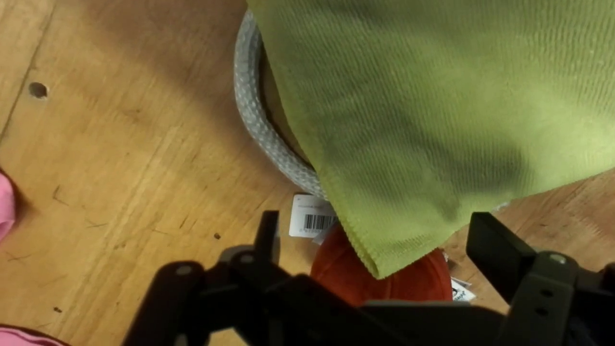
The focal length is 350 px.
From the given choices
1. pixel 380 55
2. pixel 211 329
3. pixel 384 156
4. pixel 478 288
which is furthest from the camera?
pixel 478 288

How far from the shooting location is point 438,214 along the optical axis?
0.174 m

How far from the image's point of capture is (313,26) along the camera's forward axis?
0.458 feet

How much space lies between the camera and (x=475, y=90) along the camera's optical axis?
0.148 metres

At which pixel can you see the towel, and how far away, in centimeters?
(408, 119), 15.3 centimeters

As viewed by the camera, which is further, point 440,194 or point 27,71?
point 27,71

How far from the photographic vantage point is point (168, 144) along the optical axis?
0.213 metres

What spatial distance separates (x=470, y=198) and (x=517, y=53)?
0.231ft

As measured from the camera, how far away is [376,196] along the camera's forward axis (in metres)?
0.167

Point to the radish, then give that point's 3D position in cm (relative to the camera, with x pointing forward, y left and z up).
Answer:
(343,280), at (18.1, -1.8, -5.4)

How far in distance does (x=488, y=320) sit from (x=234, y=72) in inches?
6.38

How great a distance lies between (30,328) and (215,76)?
25.4 centimetres

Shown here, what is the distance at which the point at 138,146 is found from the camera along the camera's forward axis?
0.213 m

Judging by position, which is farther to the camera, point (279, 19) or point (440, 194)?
point (440, 194)

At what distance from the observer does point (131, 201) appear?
0.229 metres

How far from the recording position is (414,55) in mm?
142

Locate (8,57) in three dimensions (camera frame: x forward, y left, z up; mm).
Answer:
(193, 164, 64)

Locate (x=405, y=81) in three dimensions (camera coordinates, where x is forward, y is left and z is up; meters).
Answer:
(0.145, -0.040, 0.038)

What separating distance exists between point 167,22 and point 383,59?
117 millimetres
